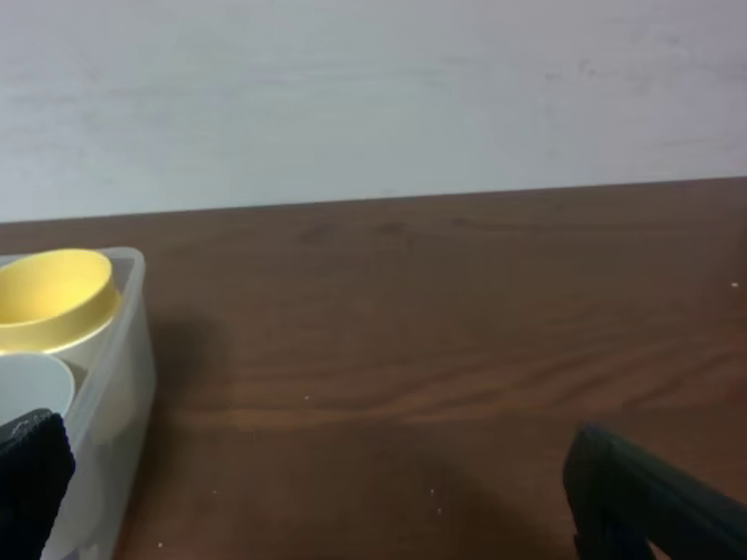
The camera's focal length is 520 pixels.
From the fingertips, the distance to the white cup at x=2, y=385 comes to 22 cm.
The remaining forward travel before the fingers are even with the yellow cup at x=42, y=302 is 20 cm.
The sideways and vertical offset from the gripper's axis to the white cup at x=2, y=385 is 15 cm to the left and 9 cm down.
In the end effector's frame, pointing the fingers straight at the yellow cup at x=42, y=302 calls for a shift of 16 cm to the left and 7 cm down.
